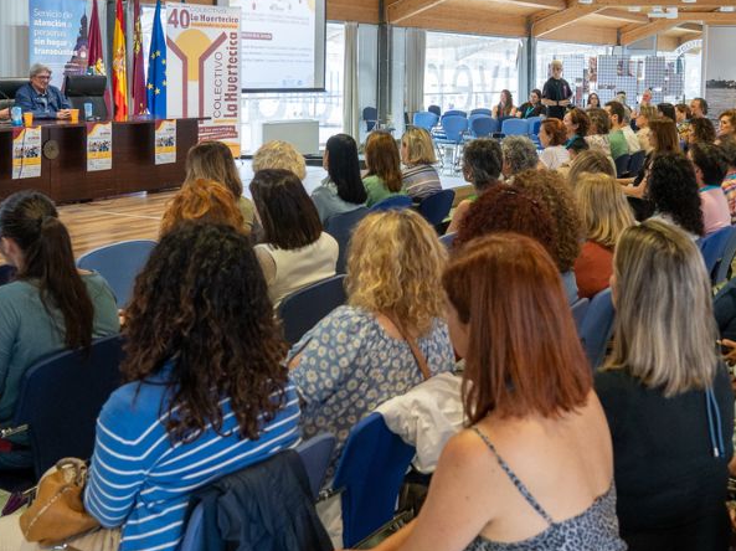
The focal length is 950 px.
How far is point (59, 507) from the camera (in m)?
1.988
